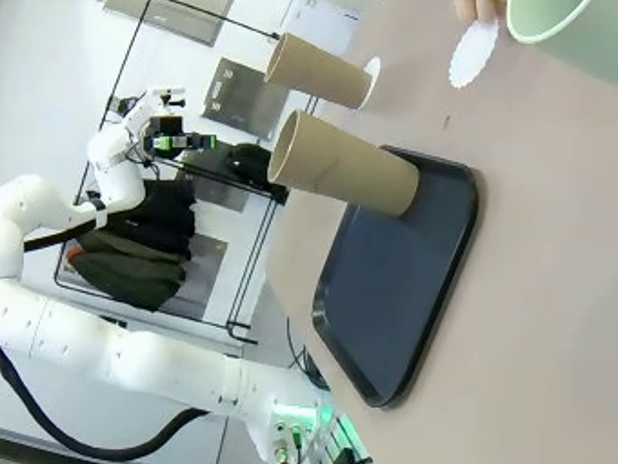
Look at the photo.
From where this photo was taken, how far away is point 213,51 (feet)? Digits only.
14.4
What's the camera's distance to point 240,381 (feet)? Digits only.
3.7
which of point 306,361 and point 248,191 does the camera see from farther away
point 248,191
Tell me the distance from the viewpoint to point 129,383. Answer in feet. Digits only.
3.5
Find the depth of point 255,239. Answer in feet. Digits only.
15.3
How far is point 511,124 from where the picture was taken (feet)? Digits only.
2.0
